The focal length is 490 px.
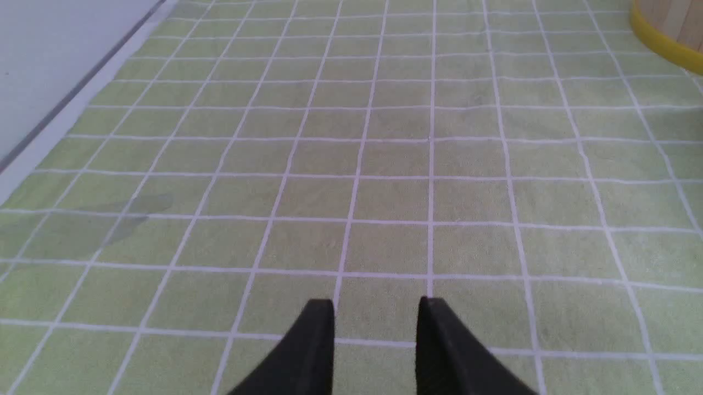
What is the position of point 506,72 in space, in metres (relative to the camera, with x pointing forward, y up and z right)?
(0.401, 0.106, 0.122)

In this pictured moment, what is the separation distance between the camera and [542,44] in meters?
0.429

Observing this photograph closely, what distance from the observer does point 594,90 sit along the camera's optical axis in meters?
0.373

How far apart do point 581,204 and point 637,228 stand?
0.031 m

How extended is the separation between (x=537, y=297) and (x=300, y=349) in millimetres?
190

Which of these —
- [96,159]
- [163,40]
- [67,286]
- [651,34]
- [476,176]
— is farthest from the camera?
[163,40]

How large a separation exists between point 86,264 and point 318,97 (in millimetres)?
206

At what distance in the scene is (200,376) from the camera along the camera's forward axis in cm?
23.3

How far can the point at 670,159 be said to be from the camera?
0.313 meters

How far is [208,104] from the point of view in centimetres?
40.4

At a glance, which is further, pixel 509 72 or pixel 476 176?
pixel 509 72

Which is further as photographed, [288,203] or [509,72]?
[509,72]

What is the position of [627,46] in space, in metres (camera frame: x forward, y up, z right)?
(0.416, 0.132, 0.228)

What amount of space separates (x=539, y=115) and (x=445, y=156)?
81 millimetres

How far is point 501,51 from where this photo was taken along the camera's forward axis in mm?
427

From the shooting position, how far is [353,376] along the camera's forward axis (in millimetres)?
227

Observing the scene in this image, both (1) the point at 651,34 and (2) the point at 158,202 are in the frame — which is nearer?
(2) the point at 158,202

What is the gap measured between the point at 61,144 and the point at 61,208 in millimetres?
79

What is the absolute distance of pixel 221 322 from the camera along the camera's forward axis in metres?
0.254

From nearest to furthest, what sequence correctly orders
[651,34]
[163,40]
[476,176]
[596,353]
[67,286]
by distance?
[596,353]
[67,286]
[476,176]
[651,34]
[163,40]

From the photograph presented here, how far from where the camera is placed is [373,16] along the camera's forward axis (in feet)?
1.631

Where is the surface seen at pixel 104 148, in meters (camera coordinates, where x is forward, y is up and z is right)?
(0.372, 0.041, -0.186)

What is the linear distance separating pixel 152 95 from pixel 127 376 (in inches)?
10.29
